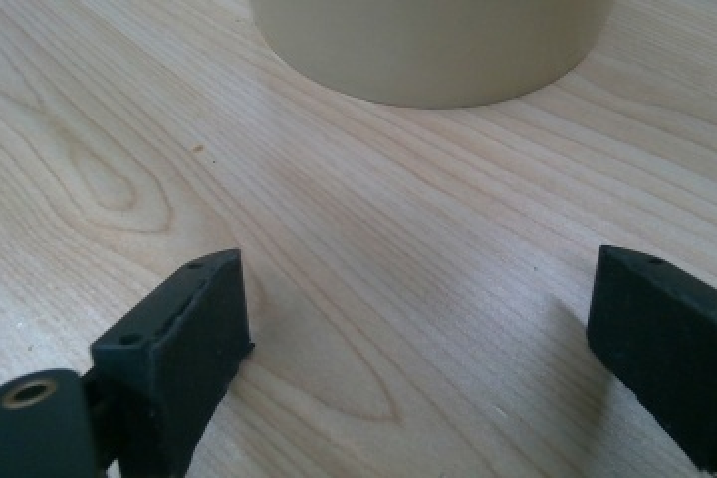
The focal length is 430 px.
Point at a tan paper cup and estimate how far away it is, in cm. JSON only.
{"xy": [431, 54], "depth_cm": 12.0}
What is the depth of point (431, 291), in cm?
10.7
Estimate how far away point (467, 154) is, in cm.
12.8
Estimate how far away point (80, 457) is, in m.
0.04
